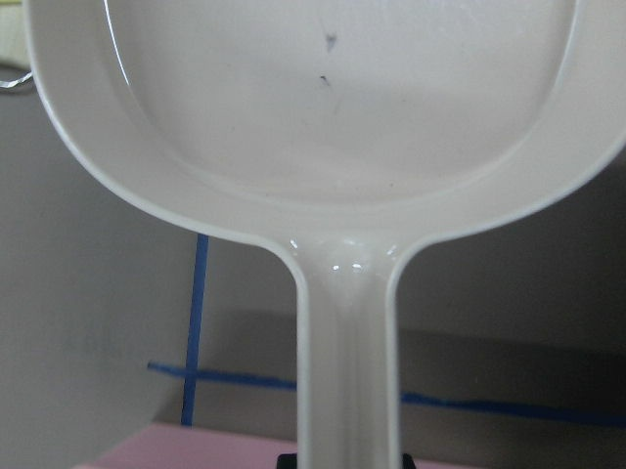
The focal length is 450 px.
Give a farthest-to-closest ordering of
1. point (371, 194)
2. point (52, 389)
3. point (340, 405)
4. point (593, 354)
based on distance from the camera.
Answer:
point (52, 389) → point (593, 354) → point (371, 194) → point (340, 405)

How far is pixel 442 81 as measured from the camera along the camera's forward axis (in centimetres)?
19.0

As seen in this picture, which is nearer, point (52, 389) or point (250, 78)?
point (250, 78)

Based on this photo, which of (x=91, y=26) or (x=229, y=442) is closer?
(x=91, y=26)

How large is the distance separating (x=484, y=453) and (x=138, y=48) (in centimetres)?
36.1

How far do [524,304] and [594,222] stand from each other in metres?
0.084

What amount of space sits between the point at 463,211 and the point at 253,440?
289mm

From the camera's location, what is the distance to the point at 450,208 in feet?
0.519

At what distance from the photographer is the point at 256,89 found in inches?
7.69

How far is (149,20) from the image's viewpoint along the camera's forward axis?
0.195 meters

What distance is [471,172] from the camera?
0.591ft

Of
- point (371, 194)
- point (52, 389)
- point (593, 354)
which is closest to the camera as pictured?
point (371, 194)

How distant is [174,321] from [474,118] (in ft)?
0.941

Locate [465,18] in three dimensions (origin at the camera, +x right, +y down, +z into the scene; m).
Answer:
(0.063, -0.091, 0.189)

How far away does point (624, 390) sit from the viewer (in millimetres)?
347

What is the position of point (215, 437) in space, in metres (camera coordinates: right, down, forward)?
(-0.078, 0.161, 0.365)

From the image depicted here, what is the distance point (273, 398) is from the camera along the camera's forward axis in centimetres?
36.7

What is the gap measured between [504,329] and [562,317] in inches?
1.81

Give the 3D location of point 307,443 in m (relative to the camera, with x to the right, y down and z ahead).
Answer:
(-0.002, 0.060, 0.132)

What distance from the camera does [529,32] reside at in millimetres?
187

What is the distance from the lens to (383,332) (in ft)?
0.441

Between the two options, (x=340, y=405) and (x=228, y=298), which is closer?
(x=340, y=405)

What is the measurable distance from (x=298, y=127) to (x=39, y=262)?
0.305 metres
